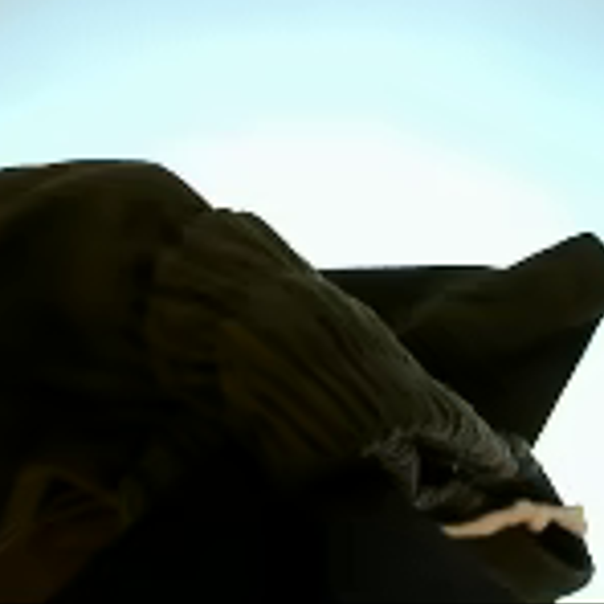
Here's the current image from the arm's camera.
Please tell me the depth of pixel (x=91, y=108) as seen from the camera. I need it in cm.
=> approximately 58.0 centimeters
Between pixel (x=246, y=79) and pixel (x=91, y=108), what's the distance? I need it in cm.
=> approximately 9.8 centimeters
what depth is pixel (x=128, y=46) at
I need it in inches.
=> approximately 23.4 inches
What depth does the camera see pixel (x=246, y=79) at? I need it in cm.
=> approximately 57.8 centimeters
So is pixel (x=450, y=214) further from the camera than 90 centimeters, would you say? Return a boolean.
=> false
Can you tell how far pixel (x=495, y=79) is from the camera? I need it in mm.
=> approximately 568 millimeters
